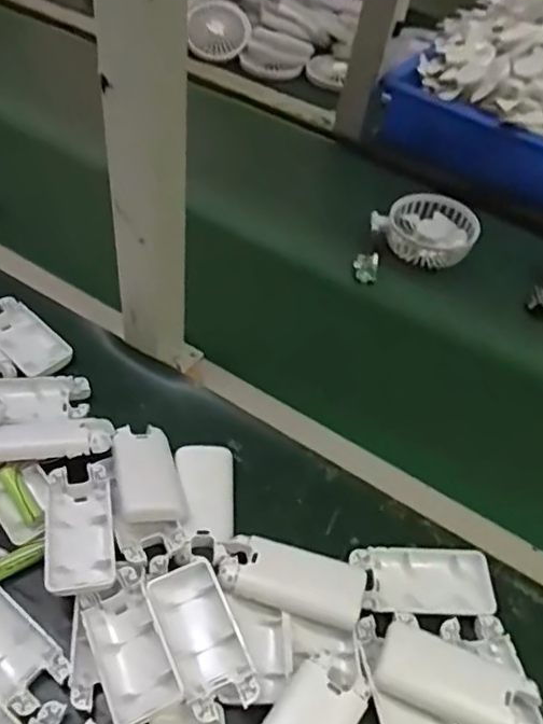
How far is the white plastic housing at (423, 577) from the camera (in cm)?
45.2
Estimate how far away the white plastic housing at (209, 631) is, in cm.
41.1
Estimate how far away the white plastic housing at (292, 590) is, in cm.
43.9
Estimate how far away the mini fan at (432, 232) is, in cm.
68.2
